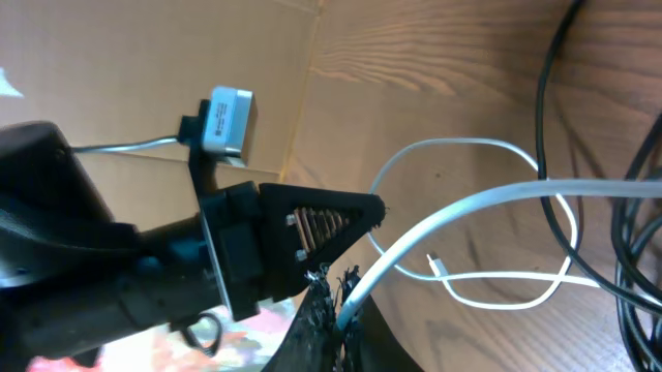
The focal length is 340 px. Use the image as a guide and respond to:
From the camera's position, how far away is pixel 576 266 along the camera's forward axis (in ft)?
0.665

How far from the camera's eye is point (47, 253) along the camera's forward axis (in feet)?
0.487

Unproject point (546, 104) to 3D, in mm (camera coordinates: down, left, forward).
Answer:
(-57, -155, 236)

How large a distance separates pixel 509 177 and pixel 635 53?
0.338ft

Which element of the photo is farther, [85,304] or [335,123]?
[335,123]

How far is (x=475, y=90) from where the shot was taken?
0.299 meters

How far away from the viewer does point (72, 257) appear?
158mm

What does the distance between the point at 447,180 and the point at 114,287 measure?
0.273 meters

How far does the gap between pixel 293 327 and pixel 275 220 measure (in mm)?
119

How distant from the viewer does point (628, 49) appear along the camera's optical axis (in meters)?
0.195

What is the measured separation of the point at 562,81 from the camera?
0.227 metres

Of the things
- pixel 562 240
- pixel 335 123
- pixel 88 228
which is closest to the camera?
pixel 88 228

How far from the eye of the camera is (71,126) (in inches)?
26.20

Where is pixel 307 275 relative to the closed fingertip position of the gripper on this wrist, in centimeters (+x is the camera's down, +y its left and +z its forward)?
(1.8, 1.2, 9.9)

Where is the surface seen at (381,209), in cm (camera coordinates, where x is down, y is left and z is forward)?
(1.6, -3.4, 21.6)

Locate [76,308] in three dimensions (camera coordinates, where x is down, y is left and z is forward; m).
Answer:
(0.062, 0.125, 0.165)

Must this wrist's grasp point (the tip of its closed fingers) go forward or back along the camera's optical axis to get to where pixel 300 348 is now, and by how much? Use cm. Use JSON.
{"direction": "back", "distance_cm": 3.3}

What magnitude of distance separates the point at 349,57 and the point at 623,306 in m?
0.492

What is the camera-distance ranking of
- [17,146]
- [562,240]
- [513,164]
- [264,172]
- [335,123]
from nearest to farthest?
1. [17,146]
2. [562,240]
3. [513,164]
4. [335,123]
5. [264,172]

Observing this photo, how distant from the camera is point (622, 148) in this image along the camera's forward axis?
0.192 m

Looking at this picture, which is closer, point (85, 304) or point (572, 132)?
point (85, 304)

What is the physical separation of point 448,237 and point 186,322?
22.7cm

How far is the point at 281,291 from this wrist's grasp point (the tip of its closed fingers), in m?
0.096

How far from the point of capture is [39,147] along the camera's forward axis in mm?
145

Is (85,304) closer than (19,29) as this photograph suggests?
Yes

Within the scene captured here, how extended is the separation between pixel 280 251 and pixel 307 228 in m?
0.021

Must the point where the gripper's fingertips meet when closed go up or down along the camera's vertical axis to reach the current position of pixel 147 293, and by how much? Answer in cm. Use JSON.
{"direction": "down", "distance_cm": 2.2}
